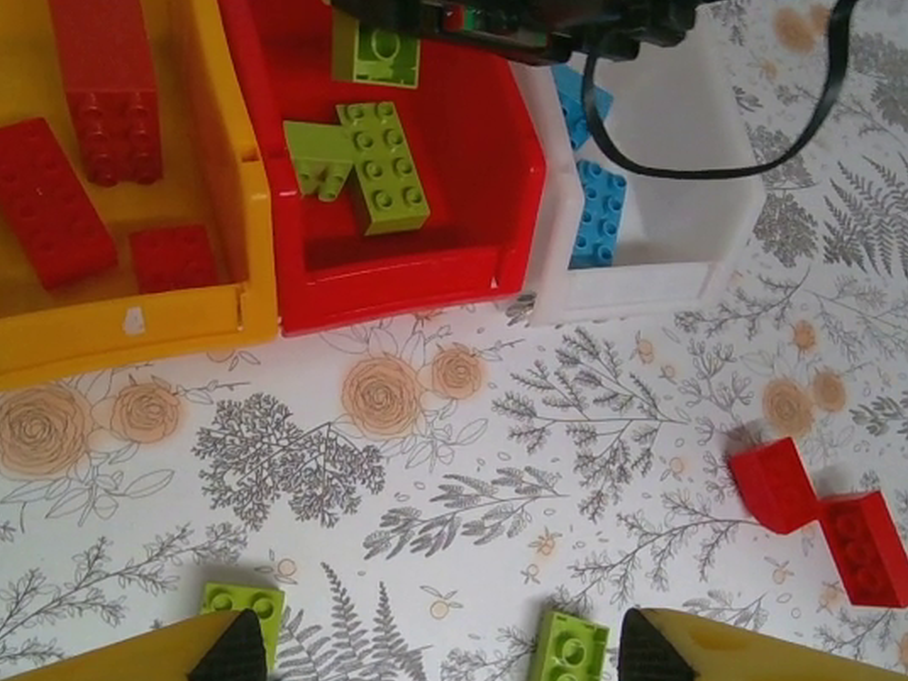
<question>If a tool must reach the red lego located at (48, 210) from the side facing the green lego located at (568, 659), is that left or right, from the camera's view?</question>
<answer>right</answer>
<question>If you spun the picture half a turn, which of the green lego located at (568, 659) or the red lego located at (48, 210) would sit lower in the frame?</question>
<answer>the red lego</answer>
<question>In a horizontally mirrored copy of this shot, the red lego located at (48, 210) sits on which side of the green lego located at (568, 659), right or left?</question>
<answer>right</answer>
